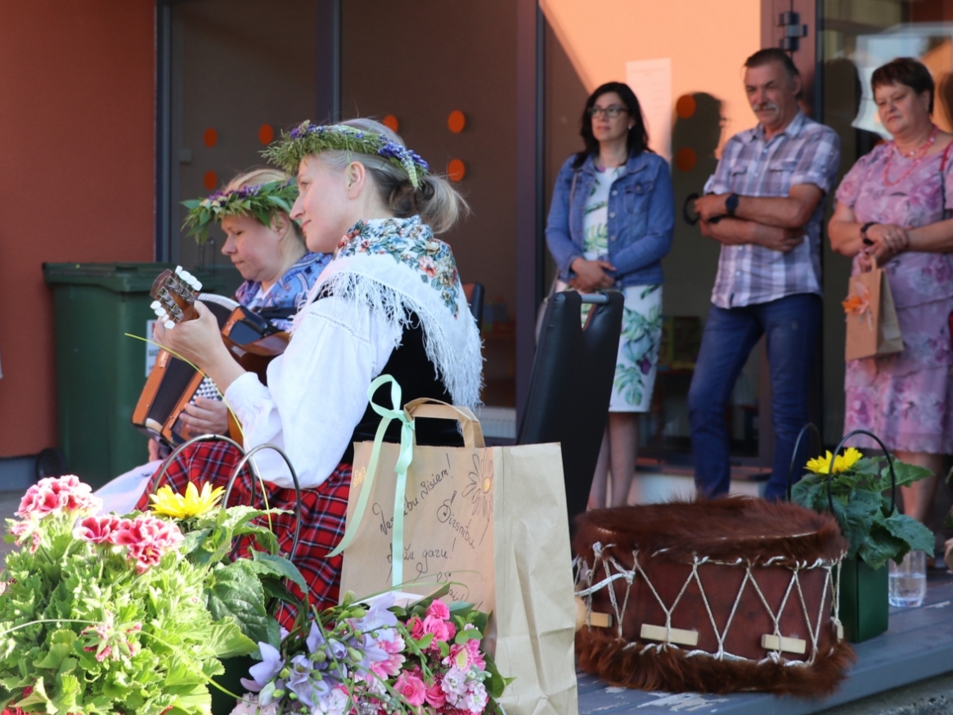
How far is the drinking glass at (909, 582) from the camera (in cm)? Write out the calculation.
Edge pixels: (911, 550), (911, 607)
Real size ≈ 14.2 cm
Apparent size = 607 - 550 = 57 px
Focal length ≈ 1400 px
Depth = focal length · real size / apparent size = 1400 · 14.2 / 57 = 348.8 cm
